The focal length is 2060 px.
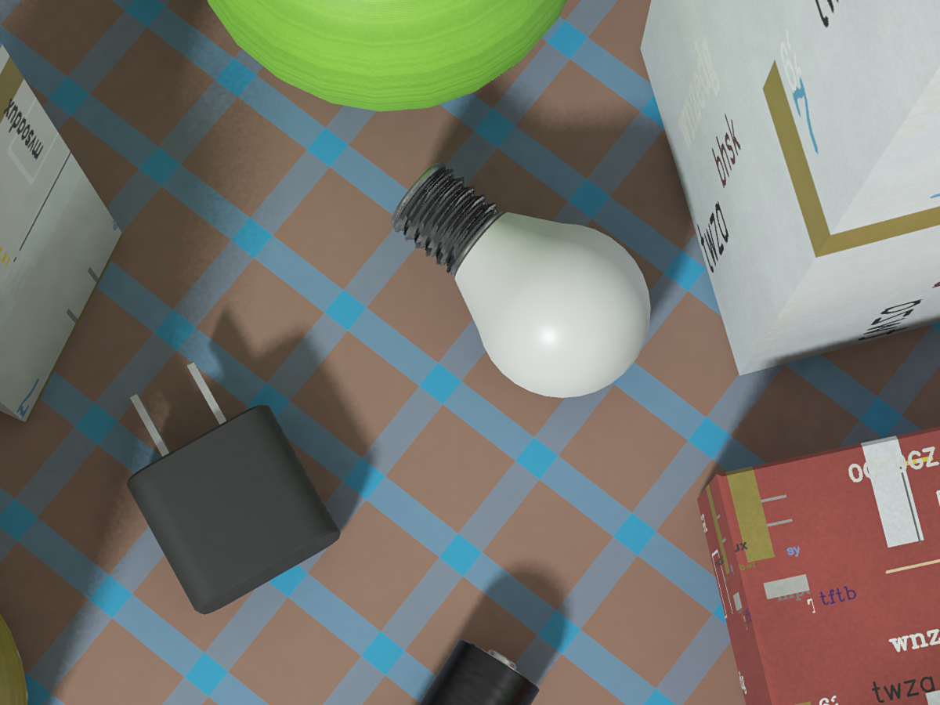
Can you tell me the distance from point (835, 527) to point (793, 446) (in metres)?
0.041

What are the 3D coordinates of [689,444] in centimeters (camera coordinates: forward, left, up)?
(41.3, -4.4, -1.9)

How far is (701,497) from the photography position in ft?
1.322

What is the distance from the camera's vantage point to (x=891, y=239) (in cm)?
32.4

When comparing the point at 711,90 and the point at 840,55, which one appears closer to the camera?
the point at 840,55

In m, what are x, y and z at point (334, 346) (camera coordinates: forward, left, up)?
(0.418, 0.028, 0.001)

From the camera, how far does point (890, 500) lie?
375mm

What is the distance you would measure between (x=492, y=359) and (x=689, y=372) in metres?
0.044

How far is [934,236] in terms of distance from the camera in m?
0.331

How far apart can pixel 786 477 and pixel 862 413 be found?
0.148 feet

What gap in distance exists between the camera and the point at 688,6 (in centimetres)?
36.9

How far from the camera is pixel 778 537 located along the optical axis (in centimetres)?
37.4

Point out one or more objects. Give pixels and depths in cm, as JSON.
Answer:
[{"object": "charger", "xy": [230, 504], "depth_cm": 39.3}]

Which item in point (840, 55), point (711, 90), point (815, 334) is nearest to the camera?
point (840, 55)

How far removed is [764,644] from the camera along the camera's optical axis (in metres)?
0.370

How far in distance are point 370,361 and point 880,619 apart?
0.115 meters

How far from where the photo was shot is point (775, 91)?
32.0 centimetres
